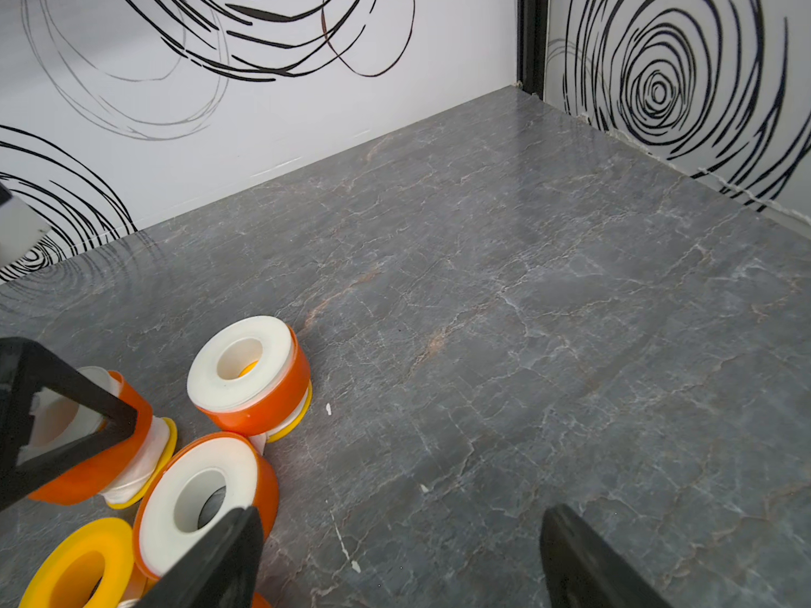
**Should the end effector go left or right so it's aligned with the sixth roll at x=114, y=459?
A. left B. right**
A.

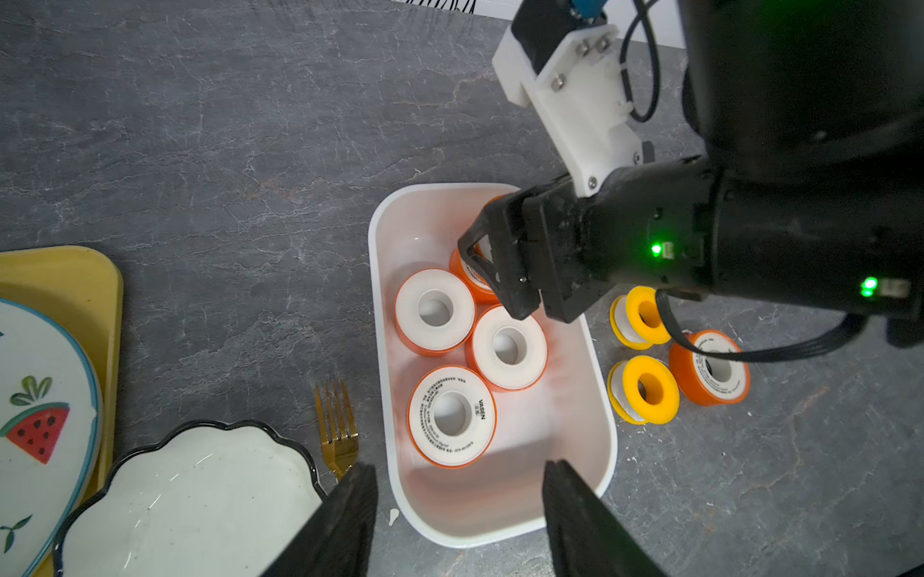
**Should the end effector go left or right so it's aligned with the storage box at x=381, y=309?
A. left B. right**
A.

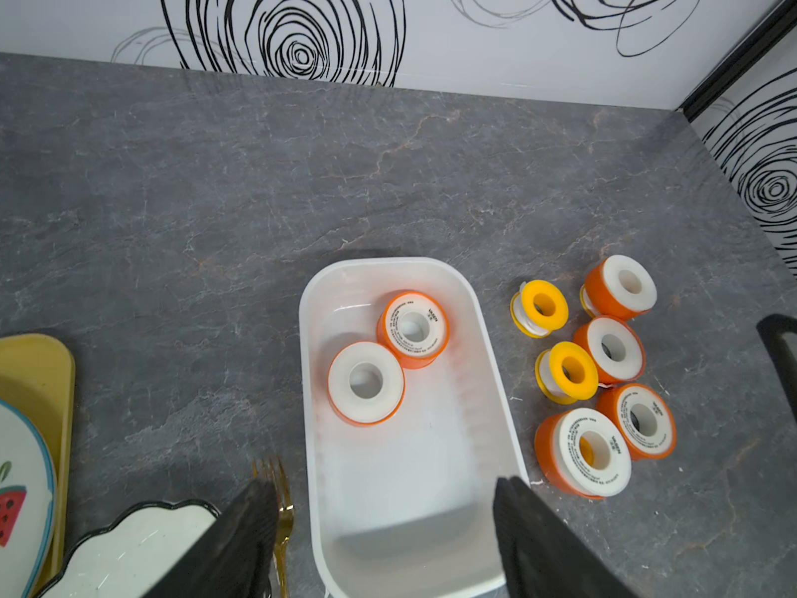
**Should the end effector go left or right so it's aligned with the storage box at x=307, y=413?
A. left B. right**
A.

